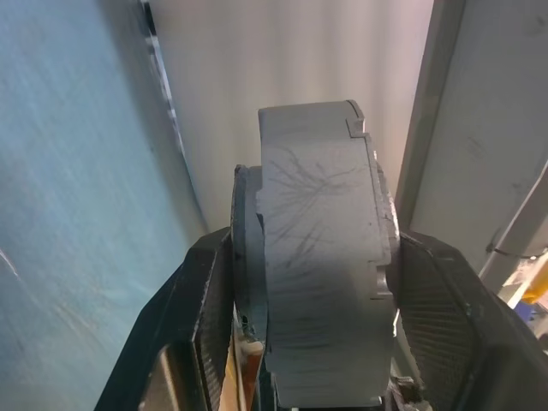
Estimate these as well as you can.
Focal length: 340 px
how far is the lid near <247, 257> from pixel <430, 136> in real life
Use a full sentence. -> The direct distance between pixel <430, 136> and the lid near <247, 257> works out to 58.5 cm.
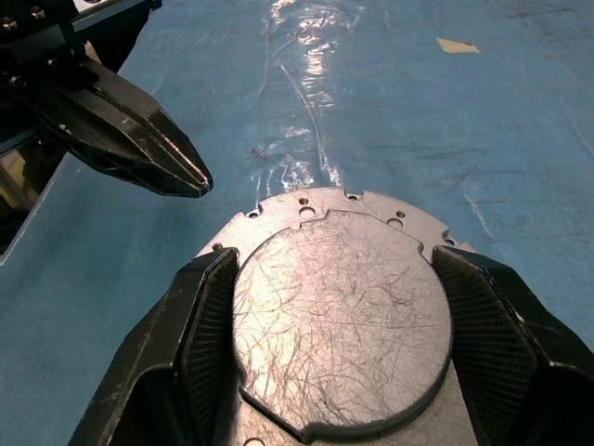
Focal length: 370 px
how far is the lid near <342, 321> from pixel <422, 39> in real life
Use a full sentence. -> The direct distance between pixel <422, 39> and the lid near <342, 321> works out to 28.8 cm.
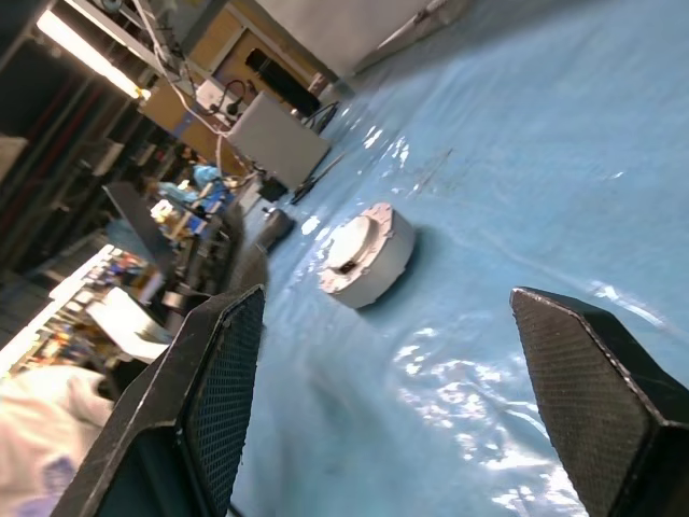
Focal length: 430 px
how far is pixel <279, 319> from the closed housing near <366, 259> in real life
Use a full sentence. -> The direct distance between the closed housing near <366, 259> and pixel <279, 319> works out to 20.1 cm.
